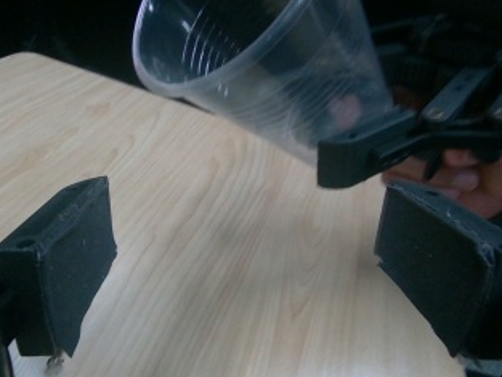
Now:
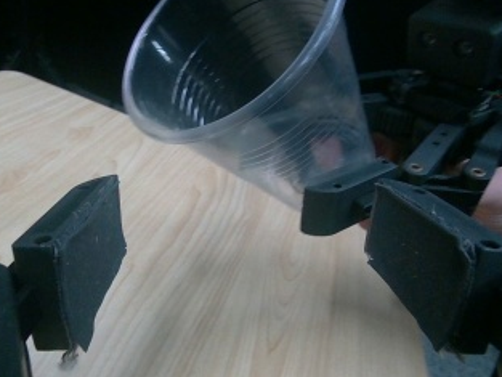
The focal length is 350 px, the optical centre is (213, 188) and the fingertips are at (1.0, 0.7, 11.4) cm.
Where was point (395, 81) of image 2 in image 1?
[415, 29]
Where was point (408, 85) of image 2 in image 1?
[428, 32]
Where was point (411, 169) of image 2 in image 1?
[430, 116]
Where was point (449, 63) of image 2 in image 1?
[474, 2]
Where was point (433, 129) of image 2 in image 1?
[456, 74]
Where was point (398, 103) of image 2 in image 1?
[419, 51]
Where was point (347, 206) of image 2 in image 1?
[363, 157]
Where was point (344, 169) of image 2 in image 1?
[360, 121]
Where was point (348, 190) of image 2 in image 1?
[364, 140]
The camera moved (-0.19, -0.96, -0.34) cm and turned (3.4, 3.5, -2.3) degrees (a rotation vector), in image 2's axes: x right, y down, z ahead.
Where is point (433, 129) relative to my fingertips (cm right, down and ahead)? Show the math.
Same point in image 1: (456, 74)
Lens distortion: small
With the camera's turn undone = (456, 74) rotated by (-3.4, -3.5, 2.3) degrees = (426, 109)
Shift in y = 109 - 129 = -20 px
Pixels from centre = 109 - 188 = -79 px
Depth = (focal length × move down - pixels from centre × move ahead) / shift = (350 × (-0.96) - (-79) × (-0.34)) / (-20) = (-336 - 26.86) / (-20) = -362.86 / (-20) = 18.1 cm
Right of the camera = (x - centre x) × depth / focal length = (433 - 213) × 18.1 / 350 = 11.4 cm
Down from the camera = (y - centre y) × depth / focal length = (129 - 188) × 18.1 / 350 = -3.1 cm
From the fingertips = (right, down, depth) - fingertips = (11.4, -3.1, 18.1) - (1.0, 0.7, 11.4) = (10.4, -3.8, 6.7) cm
Would closing now pinch that exact spot? no
